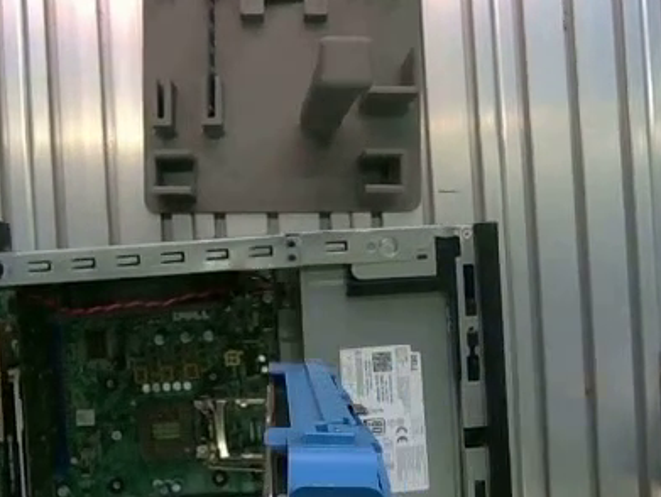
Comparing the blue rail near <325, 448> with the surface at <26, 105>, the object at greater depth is the surface at <26, 105>.
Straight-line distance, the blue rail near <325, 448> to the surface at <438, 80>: 43.4 centimeters.
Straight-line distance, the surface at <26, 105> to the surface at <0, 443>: 25.2 centimeters.
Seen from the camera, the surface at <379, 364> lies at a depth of 35.4 centimeters.
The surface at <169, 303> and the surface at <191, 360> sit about 4.5 centimeters from each other.
